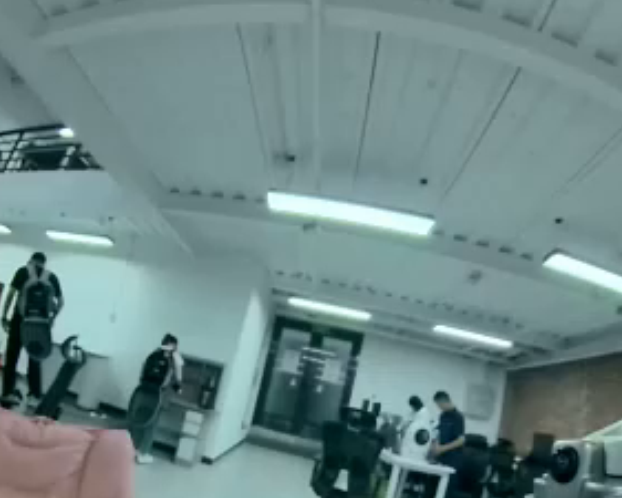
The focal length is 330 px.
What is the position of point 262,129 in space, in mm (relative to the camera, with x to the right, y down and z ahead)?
(-332, -873, 2456)

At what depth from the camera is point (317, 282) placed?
5.026 metres

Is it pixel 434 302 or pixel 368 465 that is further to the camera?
pixel 434 302

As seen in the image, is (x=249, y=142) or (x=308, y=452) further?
(x=308, y=452)

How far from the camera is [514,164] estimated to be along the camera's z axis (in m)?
2.208

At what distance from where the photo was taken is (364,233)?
3234mm

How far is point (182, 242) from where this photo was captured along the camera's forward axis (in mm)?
4116

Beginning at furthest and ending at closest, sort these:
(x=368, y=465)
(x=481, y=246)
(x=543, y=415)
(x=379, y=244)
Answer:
(x=543, y=415), (x=379, y=244), (x=481, y=246), (x=368, y=465)

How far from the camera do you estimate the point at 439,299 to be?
4.667 metres

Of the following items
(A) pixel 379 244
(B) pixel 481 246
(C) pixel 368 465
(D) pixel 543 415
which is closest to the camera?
(C) pixel 368 465

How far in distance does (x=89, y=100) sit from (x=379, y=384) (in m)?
4.764

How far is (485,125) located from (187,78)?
6.027 feet

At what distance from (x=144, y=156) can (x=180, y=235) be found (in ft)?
4.395

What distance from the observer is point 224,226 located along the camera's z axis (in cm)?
402.1

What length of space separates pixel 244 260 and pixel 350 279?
152.0cm

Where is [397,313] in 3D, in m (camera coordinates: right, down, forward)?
(1.269, 0.895, 4.824)

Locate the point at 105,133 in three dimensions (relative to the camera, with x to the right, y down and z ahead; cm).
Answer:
(-158.9, -101.0, 243.7)

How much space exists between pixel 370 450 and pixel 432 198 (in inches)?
81.13

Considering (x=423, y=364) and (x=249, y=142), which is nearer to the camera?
(x=249, y=142)

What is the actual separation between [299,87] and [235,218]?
5.222ft

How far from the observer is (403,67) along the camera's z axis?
5.945ft

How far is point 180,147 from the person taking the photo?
2724 millimetres

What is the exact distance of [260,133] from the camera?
2.498m
